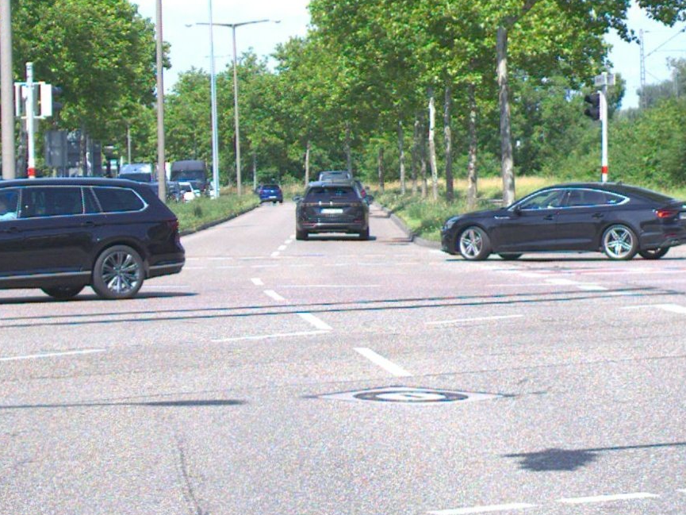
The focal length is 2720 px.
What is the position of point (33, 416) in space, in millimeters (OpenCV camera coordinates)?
(-1796, 920, 15808)

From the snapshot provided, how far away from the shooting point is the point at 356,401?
54.9 ft

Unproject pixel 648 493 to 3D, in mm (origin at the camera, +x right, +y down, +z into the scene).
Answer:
(1367, 1047, 12178)

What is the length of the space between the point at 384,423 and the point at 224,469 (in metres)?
2.45

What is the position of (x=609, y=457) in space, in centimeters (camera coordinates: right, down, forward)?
(132, 99, 1351)

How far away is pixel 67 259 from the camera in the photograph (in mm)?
32008

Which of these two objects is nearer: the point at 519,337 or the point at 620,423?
the point at 620,423

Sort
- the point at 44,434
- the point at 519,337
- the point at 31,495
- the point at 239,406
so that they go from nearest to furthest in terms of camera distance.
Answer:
1. the point at 31,495
2. the point at 44,434
3. the point at 239,406
4. the point at 519,337

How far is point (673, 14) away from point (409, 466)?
49350mm

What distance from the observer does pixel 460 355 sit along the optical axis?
2060 centimetres

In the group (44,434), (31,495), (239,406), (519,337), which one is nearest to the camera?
(31,495)

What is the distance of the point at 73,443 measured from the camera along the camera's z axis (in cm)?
1430

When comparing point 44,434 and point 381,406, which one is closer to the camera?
point 44,434

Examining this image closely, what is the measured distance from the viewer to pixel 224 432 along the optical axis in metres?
14.9

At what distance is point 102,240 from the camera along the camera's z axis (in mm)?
32225

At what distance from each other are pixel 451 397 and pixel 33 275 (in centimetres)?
1542

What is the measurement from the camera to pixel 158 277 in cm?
3260

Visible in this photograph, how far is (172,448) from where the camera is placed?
1399 centimetres

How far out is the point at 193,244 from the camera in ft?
108

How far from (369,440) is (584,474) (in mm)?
1782

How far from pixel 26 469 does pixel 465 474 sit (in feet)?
7.02

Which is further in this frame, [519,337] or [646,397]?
[519,337]

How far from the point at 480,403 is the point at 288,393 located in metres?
1.35
